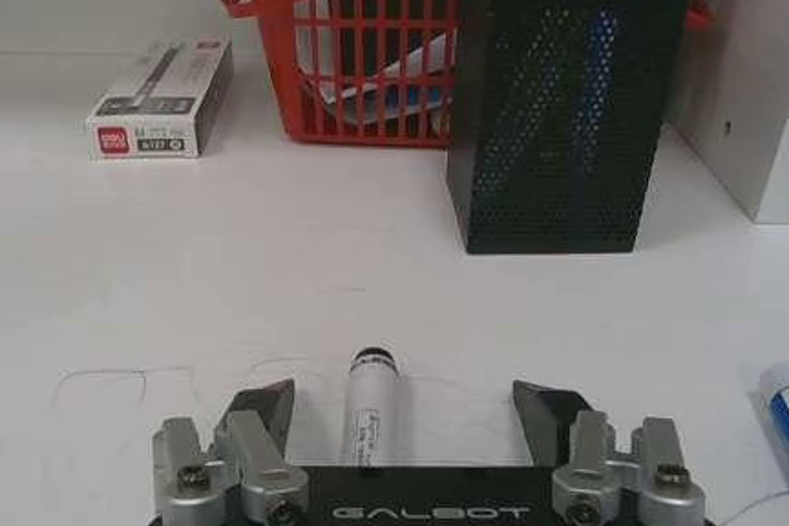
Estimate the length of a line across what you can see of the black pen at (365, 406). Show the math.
Actual span ~ 1.7 cm
Edge pixels: (346, 405), (401, 408)
Span in pixels = sqrt((401 - 346)**2 + (408 - 405)**2) = 55 px
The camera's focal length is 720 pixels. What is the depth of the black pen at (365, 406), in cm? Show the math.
Distance from the camera = focal length * actual span / span in pixels = 720 * 1.7 / 55 = 22.3 cm
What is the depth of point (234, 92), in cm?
46.7
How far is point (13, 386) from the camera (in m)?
0.23
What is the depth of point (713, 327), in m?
0.26
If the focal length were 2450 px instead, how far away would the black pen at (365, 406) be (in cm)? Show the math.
Distance from the camera = focal length * actual span / span in pixels = 2450 * 1.7 / 55 = 75.7 cm
